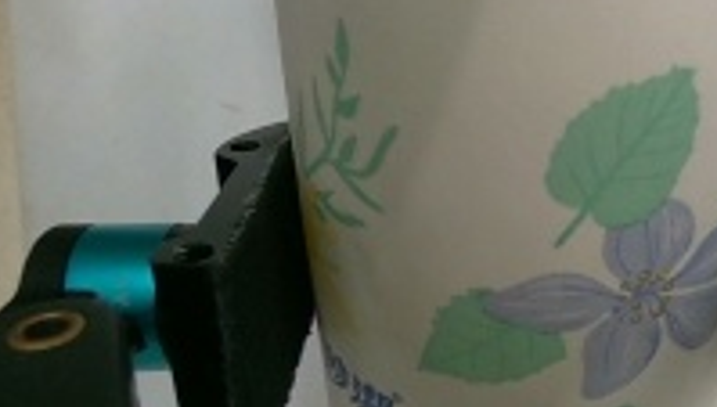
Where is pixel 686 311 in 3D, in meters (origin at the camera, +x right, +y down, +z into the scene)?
(0.034, 0.011, 0.077)

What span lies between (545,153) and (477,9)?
14 mm

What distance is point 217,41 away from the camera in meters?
0.190

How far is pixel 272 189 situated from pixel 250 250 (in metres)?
0.011

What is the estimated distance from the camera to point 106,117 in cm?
18.3

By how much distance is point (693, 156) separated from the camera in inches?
2.64

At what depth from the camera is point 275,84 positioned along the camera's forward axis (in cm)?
18.7

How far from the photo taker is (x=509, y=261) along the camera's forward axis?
7.3 cm

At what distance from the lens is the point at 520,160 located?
6.7 cm

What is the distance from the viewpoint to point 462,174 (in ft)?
0.228

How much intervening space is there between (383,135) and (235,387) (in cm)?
2.7

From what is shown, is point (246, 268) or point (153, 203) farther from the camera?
point (153, 203)

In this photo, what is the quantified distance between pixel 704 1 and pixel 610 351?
36mm

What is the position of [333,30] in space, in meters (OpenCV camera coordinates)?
(-0.002, -0.015, 0.071)

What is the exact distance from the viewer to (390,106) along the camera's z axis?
0.070 metres

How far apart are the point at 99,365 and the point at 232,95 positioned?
0.413ft

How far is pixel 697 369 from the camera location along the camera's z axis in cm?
8.3

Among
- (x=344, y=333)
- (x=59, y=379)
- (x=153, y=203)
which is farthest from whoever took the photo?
(x=153, y=203)

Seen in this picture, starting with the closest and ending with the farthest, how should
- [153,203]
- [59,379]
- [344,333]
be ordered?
[59,379]
[344,333]
[153,203]

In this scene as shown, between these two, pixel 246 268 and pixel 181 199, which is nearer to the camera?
pixel 246 268

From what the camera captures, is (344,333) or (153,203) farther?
(153,203)

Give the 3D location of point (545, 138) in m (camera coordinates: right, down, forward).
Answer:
(0.016, -0.006, 0.066)
